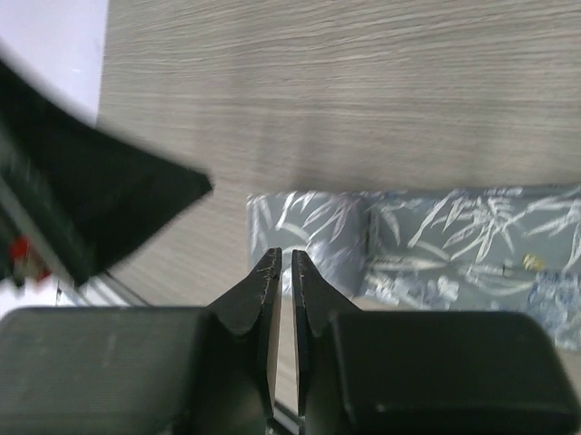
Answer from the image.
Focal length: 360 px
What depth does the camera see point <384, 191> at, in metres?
0.221 m
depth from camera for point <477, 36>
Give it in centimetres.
18.7 cm
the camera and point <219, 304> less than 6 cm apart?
No
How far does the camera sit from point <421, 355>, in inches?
1.3 in
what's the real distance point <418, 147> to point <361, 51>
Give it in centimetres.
7.7 cm
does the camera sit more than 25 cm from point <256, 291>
No
